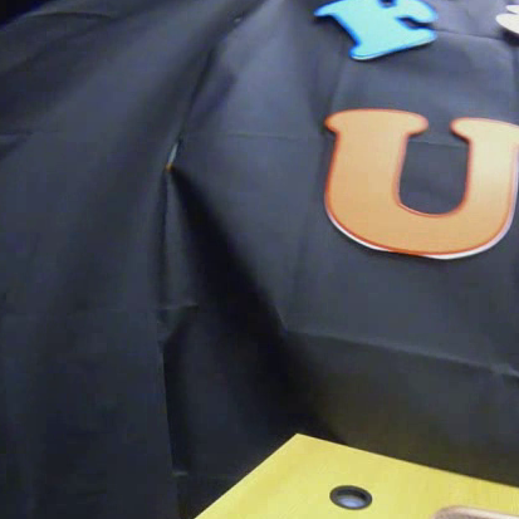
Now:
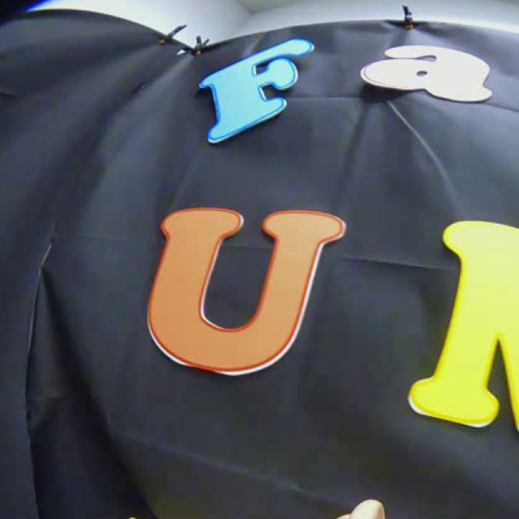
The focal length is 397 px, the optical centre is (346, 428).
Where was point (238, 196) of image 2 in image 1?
[410, 104]
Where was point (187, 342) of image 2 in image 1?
[383, 228]
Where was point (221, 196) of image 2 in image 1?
[390, 103]
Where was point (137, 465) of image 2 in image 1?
[317, 368]
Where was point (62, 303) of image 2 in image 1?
[201, 200]
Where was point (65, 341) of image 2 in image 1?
[210, 239]
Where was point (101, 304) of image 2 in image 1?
[259, 197]
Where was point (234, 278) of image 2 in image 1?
[429, 170]
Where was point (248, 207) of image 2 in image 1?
[427, 112]
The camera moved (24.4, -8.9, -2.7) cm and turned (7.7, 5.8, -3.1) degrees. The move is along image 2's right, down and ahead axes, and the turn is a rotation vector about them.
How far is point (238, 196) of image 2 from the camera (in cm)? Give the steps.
In image 1: (410, 104)
Lens distortion: too large to triangulate
Estimated depth ≈ 48.5 cm
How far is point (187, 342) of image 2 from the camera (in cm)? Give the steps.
In image 1: (383, 228)
Lens distortion: too large to triangulate
Estimated depth ≈ 52.3 cm
